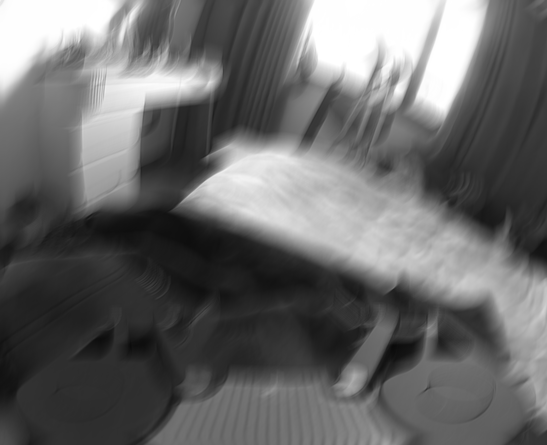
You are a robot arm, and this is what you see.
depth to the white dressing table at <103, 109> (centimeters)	80.9
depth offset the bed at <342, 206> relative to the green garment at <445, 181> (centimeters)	-85.5
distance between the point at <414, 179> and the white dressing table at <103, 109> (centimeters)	161.2
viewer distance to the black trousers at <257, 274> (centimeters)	28.9
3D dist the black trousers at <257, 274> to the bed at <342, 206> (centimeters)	32.5
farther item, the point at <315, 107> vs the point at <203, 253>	point at <315, 107>
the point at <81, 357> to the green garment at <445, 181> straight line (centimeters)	179.6
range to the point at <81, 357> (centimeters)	5.8
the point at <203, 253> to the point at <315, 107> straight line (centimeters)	167.6
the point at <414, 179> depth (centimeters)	141.1
